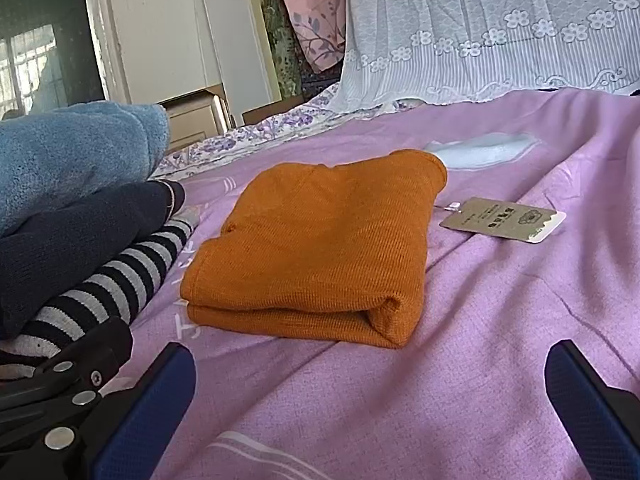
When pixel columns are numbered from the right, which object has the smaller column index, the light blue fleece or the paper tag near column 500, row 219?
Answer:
the paper tag
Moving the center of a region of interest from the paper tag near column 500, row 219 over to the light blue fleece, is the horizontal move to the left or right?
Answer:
left
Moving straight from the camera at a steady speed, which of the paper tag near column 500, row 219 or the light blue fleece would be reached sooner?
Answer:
the light blue fleece
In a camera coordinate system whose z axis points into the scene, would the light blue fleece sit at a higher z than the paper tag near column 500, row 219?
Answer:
no
